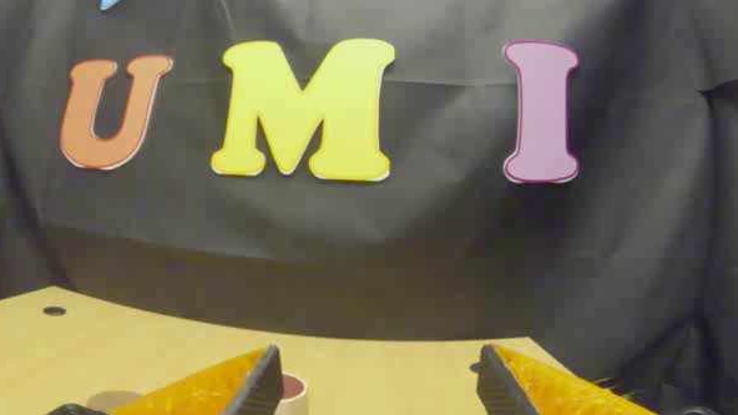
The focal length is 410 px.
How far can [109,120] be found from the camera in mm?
741

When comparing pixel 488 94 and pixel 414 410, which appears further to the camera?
pixel 488 94

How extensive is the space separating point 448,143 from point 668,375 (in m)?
0.847

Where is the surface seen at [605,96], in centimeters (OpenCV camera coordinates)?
(48.2, -25.0, 68.0)

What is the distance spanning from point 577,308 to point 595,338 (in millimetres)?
96

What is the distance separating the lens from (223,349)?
640 mm

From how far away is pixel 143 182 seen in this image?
735 mm

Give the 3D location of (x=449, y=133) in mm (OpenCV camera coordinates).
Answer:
(151, -155, 724)

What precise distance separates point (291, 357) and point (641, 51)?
100.8 cm

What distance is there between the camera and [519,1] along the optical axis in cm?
70.7

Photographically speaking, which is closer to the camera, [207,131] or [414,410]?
[414,410]

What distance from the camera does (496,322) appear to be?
2.474ft

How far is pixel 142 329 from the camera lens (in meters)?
0.654

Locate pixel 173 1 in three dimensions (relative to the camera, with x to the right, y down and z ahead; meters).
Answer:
(-0.479, -0.543, 0.748)

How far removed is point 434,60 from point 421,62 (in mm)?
26

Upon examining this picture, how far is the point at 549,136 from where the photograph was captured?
69.0 centimetres

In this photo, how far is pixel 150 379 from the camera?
1.585 feet

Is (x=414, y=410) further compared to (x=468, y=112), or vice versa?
(x=468, y=112)

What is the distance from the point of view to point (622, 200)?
0.692 metres

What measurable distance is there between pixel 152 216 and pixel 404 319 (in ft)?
1.837

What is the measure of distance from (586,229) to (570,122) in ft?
0.803
